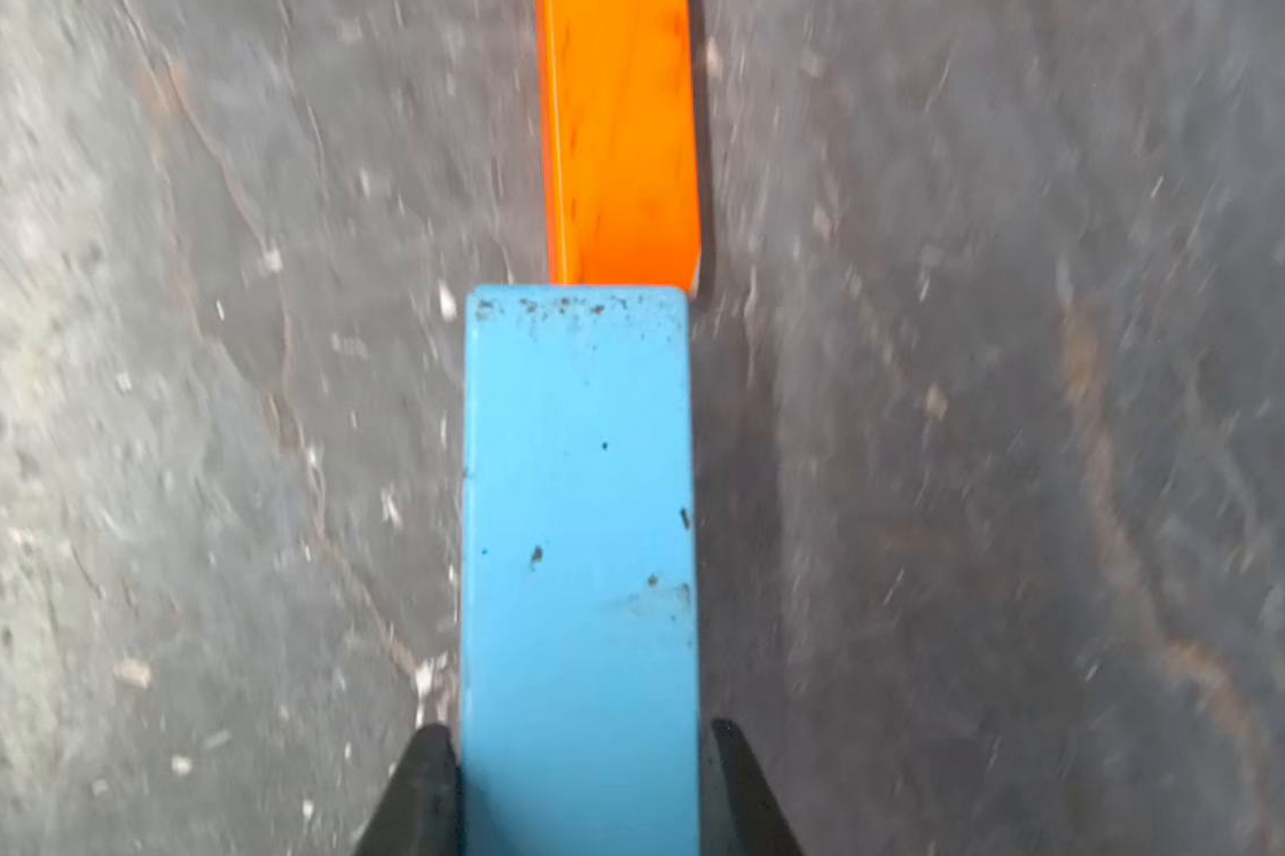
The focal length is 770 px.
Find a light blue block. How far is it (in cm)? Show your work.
Position in the image: (581, 612)
Opposite edges: (462, 672), (697, 672)
Apparent size = 697 - 462 = 235 px
Real size ≈ 2.7 cm
Distance from the camera = focal length × real size / apparent size = 770 × 2.7 / 235 = 8.8 cm
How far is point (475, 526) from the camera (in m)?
0.091
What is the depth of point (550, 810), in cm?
8.6
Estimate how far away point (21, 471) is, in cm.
14.4
